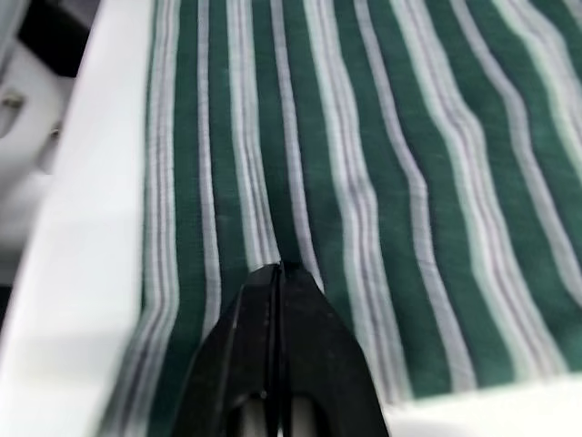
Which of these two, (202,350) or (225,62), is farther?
(225,62)

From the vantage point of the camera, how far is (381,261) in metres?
0.096

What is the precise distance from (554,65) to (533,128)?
38 millimetres

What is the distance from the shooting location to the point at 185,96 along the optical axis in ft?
0.459

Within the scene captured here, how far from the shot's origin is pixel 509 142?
0.107m

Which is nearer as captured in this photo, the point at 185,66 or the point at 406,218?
the point at 406,218

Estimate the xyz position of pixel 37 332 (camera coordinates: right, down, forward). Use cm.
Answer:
(-11.6, 4.5, 12.4)

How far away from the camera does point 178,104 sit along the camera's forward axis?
137 mm

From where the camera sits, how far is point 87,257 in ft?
0.415

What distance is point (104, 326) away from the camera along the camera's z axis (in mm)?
117

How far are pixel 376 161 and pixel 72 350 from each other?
15.1 centimetres

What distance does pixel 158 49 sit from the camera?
0.152 metres

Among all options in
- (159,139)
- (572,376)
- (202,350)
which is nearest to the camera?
(202,350)

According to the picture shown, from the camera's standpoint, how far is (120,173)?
13.0 cm

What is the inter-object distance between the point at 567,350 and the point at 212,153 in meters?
0.154

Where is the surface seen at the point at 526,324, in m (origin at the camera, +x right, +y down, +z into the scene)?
(0.081, 0.031, 0.096)

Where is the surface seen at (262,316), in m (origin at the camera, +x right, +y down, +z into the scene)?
(-0.007, 0.019, 0.064)

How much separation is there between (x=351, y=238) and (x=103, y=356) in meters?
0.113

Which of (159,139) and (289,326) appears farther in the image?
(159,139)

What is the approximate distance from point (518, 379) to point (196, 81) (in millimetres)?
186

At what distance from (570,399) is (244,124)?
16.3 cm

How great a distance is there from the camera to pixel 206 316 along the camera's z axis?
10.5 centimetres

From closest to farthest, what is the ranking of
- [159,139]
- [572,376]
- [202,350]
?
[202,350] → [572,376] → [159,139]
